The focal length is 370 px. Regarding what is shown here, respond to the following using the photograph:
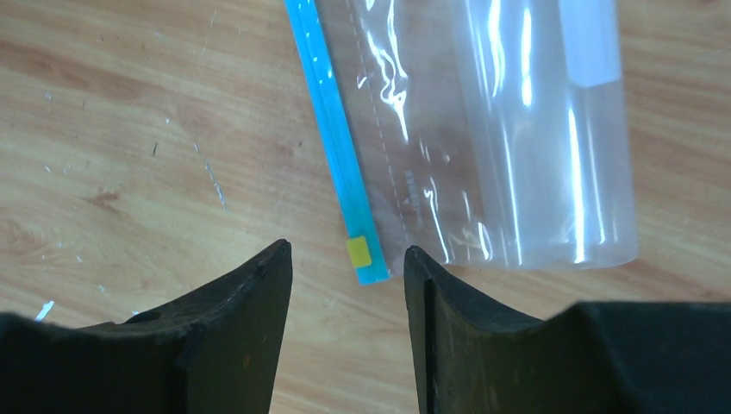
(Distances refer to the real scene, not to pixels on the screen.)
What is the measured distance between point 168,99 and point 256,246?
3.39 inches

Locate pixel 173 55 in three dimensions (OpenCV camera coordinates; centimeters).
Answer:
(-9.1, -7.2, 17.8)

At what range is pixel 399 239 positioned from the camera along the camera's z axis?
18.4 centimetres

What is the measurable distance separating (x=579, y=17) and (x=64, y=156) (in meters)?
0.26

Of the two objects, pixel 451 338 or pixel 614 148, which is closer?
pixel 451 338

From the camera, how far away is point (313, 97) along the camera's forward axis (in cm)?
17.1

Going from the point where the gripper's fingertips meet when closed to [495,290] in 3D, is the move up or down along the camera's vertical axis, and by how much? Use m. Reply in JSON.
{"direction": "down", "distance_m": 0.024}

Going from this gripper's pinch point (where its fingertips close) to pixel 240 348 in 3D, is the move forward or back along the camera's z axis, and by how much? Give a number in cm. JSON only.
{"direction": "back", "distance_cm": 6.6}

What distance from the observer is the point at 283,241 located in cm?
17.0

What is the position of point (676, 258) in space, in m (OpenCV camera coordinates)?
(0.143, 0.024, 0.166)

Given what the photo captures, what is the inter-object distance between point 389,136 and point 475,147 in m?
0.04

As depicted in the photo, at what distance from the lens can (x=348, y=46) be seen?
16.5cm

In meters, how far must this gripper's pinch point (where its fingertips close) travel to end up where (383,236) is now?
0.04

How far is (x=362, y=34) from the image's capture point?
16.3cm

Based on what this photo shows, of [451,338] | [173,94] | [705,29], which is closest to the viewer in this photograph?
[451,338]

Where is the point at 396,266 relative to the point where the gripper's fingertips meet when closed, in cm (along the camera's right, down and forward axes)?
(2.3, 1.3, 3.9)

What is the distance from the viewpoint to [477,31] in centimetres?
15.6

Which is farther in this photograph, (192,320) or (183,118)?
(183,118)

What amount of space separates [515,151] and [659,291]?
96 mm

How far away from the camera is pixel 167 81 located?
18.2cm

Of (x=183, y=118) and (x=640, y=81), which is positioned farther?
(x=183, y=118)

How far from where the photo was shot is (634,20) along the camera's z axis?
146 millimetres

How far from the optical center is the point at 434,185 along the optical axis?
175mm

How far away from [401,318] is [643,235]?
0.12 meters

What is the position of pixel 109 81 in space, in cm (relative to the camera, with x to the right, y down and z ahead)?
(-12.9, -6.3, 18.7)

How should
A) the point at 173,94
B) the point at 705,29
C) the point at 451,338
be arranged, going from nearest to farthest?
the point at 451,338, the point at 705,29, the point at 173,94

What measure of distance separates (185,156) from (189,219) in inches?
1.35
